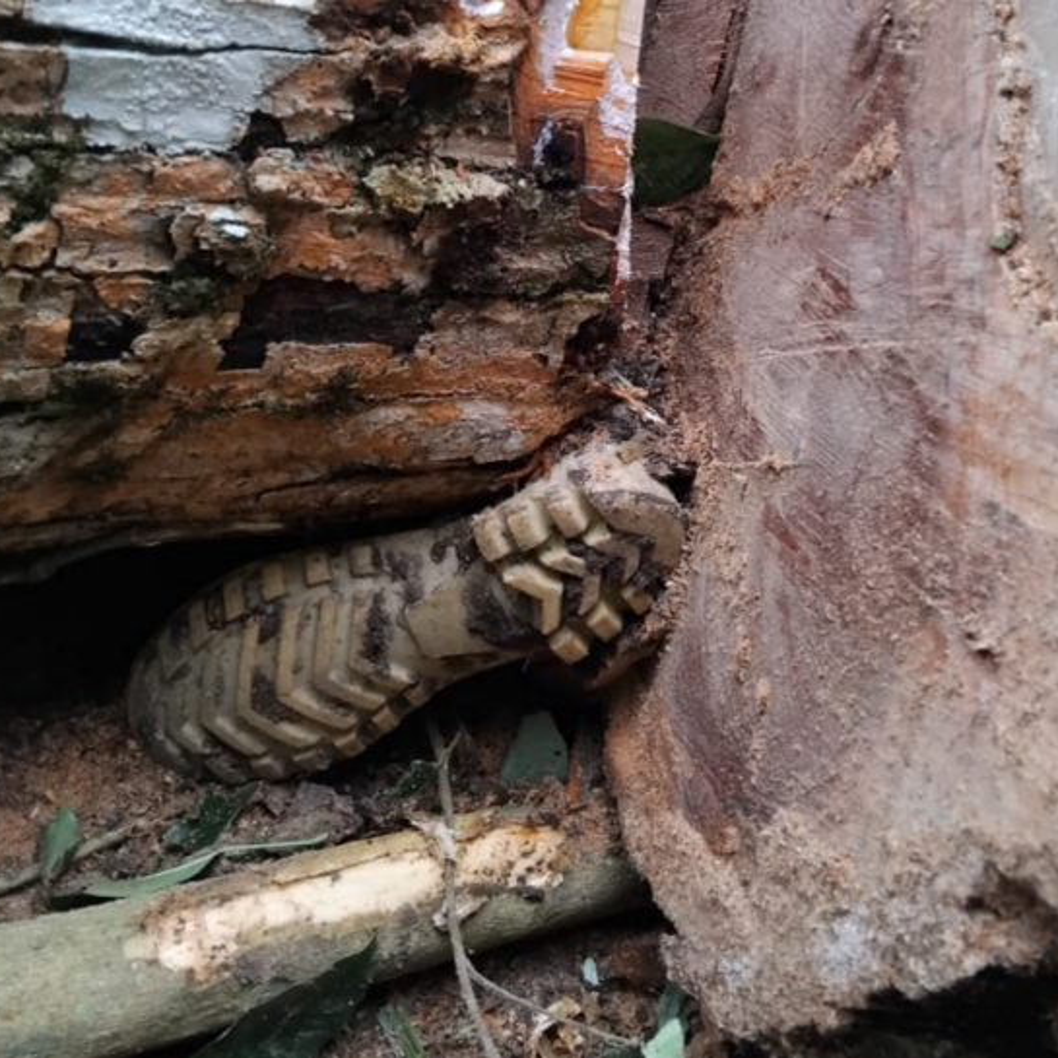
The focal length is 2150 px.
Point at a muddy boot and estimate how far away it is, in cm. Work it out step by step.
Pixel: (400, 624)
Opposite edges: (132, 725), (680, 515)
Size in the image = √((680 − 132)² + (725 − 515)²) = 587 px
Physical size ≈ 29.2 cm
Distance from the camera = focal length × physical size ÷ size in the image = 2150 × 29.2 ÷ 587 = 107.0 cm
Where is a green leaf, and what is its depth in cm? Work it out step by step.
Pixel: (187, 870)
Opposite edges: (86, 895), (325, 835)
Size in the image = √((325 − 86)² + (895 − 835)²) = 246 px
Physical size ≈ 12.0 cm
Distance from the camera = focal length × physical size ÷ size in the image = 2150 × 12.0 ÷ 246 = 104.9 cm
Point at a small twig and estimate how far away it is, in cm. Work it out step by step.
Pixel: (457, 923)
Opposite edges: (426, 725), (495, 1055)
Size in the image = √((495 − 426)² + (1055 − 725)²) = 337 px
Physical size ≈ 16.3 cm
Distance from the camera = focal length × physical size ÷ size in the image = 2150 × 16.3 ÷ 337 = 104.0 cm
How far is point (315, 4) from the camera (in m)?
0.888
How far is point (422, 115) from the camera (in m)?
0.924
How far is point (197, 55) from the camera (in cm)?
87.8
